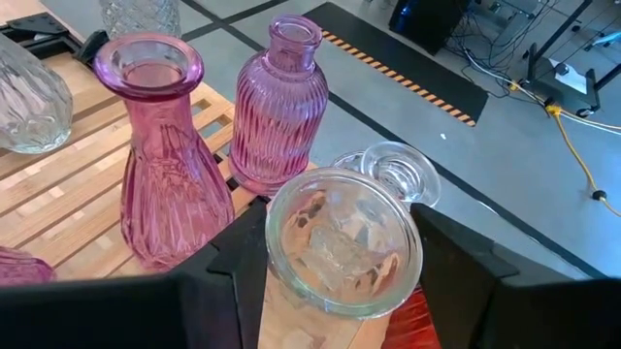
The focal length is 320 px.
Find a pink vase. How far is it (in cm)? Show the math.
Pixel: (281, 102)
Opposite edges: (235, 101), (324, 109)
Size in the image = sqrt((324 - 235)^2 + (109 - 101)^2) = 89 px
Real size: about 6.0 cm
Depth = focal length * real size / size in the image = 320 * 6.0 / 89 = 21.6 cm
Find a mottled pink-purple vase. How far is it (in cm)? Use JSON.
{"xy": [24, 270], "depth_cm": 15.1}
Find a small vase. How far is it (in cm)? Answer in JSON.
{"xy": [132, 15], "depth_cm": 23.3}
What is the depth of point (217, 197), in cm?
17.2
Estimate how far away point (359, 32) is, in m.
2.518
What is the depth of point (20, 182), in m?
0.219
